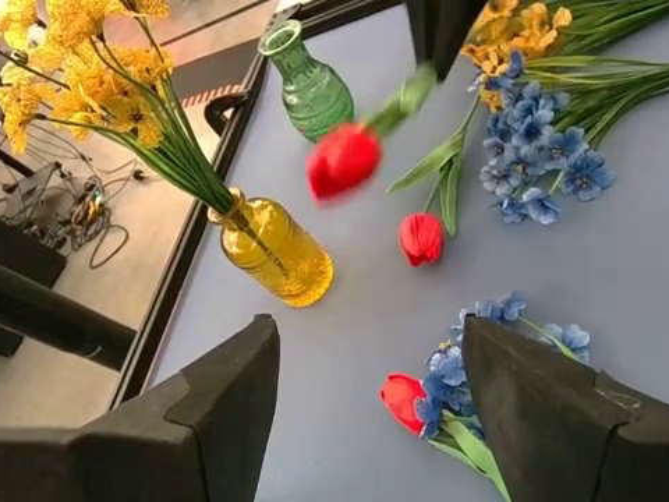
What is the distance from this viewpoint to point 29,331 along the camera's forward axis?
1.18 m

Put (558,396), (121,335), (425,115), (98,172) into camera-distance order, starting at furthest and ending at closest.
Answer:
(98,172) > (121,335) > (425,115) > (558,396)

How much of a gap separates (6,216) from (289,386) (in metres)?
3.48

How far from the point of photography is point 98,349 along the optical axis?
1.33 metres

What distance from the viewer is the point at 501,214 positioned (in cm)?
37.4

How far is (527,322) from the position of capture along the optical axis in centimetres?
31.5

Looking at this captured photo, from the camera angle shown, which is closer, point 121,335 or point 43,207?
point 121,335

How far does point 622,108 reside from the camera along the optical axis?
0.36 metres

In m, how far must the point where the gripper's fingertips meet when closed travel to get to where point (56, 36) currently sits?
0.22

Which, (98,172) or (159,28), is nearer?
(98,172)

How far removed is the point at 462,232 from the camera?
0.38 metres

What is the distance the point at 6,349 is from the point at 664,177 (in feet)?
9.11

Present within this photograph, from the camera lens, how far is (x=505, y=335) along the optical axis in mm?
92

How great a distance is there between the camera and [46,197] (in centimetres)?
304.9

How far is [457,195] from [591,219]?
11.0 centimetres

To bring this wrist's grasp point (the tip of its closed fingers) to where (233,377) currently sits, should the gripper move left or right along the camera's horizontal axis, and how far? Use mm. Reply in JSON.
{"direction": "left", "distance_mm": 25}

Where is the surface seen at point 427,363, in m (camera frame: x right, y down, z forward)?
(0.069, 0.084, 0.338)

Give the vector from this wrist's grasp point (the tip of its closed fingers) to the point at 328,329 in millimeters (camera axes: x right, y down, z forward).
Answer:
(-15, 49, 289)

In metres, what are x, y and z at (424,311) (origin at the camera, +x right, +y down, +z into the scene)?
(0.072, 0.048, 0.361)

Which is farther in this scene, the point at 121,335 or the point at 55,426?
the point at 55,426

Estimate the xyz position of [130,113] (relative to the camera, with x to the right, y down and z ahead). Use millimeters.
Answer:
(-111, -75, 245)

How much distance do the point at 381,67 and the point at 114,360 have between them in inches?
49.07

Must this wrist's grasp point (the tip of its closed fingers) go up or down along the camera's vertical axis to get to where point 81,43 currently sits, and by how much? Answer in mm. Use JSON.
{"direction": "up", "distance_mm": 123}

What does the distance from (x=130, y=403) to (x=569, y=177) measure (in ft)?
1.19

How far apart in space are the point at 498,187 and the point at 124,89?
11.49 inches

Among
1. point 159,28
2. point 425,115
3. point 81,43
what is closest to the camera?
point 81,43

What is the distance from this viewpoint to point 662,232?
306mm
